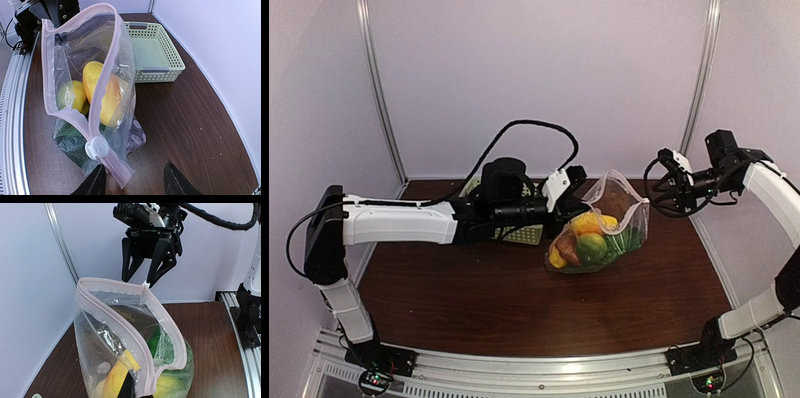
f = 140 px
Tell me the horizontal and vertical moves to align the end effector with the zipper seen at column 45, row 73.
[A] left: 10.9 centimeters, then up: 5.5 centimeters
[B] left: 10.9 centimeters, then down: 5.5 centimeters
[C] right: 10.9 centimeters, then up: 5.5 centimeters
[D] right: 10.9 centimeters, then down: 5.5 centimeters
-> A
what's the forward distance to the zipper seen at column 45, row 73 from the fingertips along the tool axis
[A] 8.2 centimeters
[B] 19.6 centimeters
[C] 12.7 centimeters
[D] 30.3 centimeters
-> A
